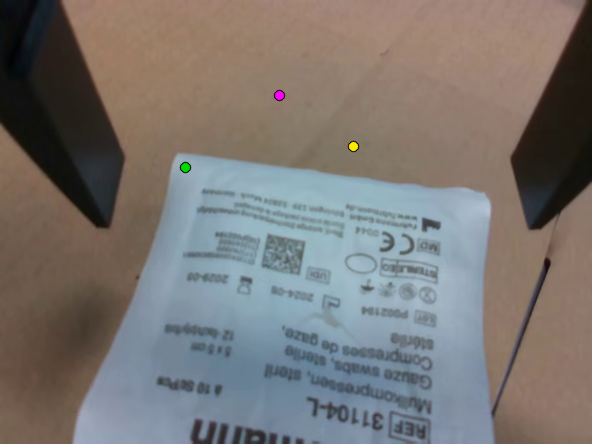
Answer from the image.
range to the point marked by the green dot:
133 millimetres
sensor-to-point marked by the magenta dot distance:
187 millimetres
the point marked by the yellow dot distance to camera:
177 millimetres
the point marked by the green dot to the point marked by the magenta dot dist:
64 millimetres
